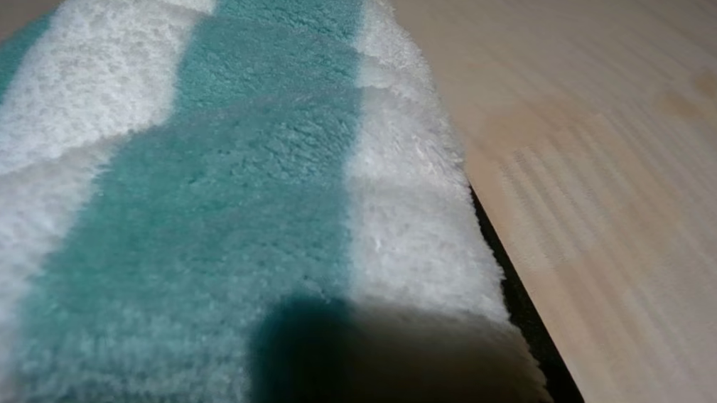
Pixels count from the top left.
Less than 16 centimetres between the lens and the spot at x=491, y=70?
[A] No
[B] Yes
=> [A] No
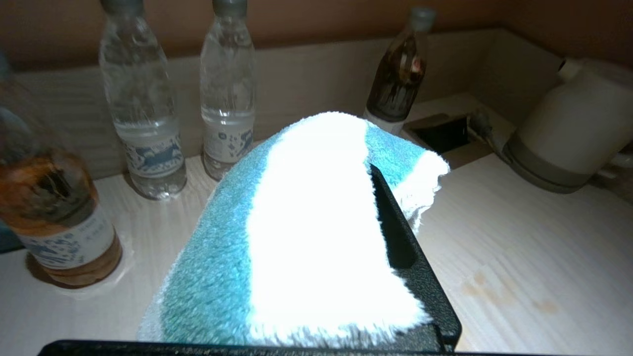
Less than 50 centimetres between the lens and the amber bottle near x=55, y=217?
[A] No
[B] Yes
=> [B] Yes
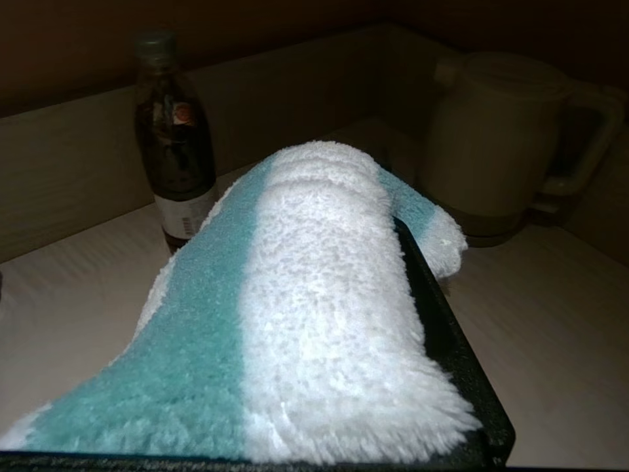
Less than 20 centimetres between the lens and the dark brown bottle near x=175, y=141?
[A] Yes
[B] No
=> [B] No
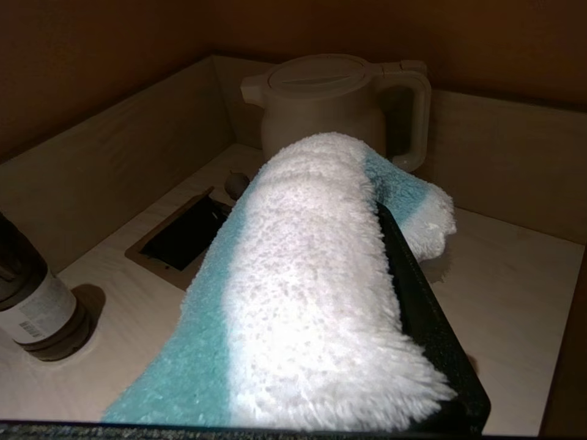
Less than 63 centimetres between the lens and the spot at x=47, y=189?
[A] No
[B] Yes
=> [B] Yes
